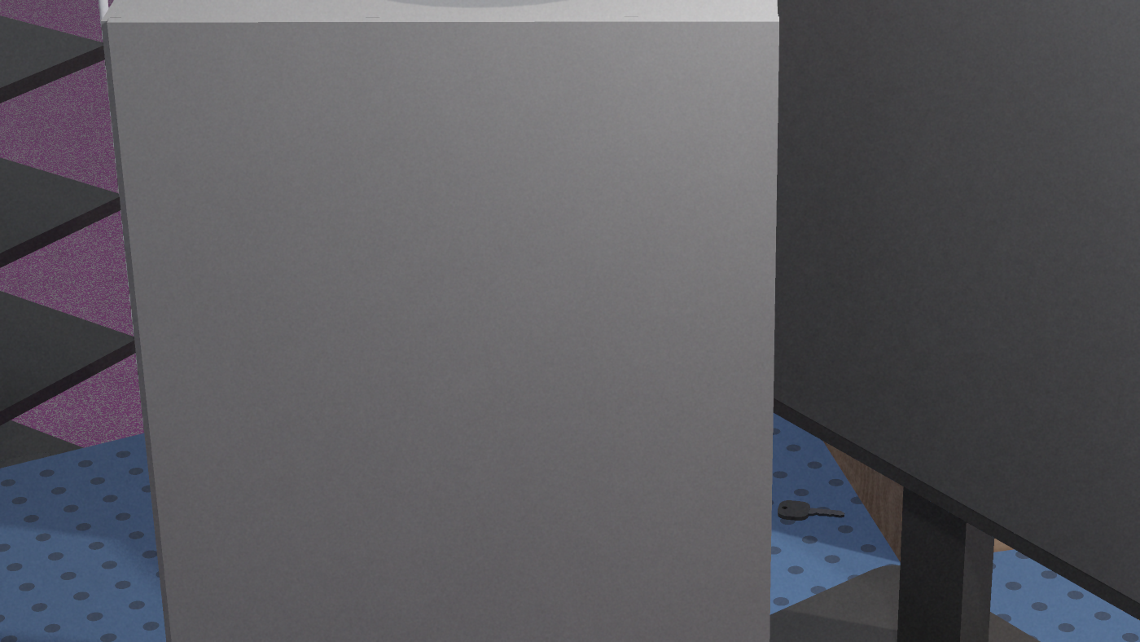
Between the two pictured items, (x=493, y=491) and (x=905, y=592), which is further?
(x=905, y=592)

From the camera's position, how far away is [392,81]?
1195 mm

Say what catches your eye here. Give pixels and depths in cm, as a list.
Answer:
- key (803,511): 183.7 cm

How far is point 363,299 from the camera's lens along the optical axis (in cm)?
124.5

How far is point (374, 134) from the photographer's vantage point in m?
1.207

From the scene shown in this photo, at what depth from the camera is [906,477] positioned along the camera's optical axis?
1.594 m

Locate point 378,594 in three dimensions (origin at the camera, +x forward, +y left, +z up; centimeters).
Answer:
(131.8, 9.7, -13.8)

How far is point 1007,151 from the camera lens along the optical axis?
1439 mm

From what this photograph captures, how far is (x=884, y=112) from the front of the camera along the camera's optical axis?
1.514 meters

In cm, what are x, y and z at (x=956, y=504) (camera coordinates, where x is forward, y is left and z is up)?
(156.2, -23.1, -11.0)

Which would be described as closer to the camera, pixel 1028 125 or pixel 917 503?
pixel 1028 125

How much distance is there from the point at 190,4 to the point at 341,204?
11.5 cm

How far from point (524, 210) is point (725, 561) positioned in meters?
0.212

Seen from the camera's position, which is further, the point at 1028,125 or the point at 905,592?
the point at 905,592

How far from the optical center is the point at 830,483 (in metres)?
1.877

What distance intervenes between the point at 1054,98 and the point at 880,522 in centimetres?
49.2

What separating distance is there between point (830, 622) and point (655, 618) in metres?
0.403

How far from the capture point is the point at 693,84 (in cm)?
118.8
